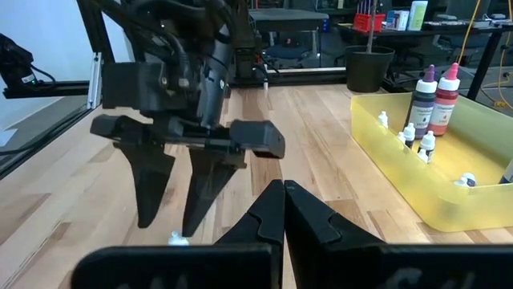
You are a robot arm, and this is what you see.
Q1. how far left or right do the fingers have to go to be in line with the label at pixel (442, 109)
(in millimeters) Return JSON. Use signs: + is right.
A1. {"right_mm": 292}

Q2. Which direction and how far sideways to align the fingertips with the small bottle at pixel (428, 140), in millimeters? Return JSON. Use signs: + is right.
A2. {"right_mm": 228}

Q3. would 500 mm of forward travel leave the gripper short of the small bottle at pixel (428, 140)
Return JSON.
A3. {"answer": false}

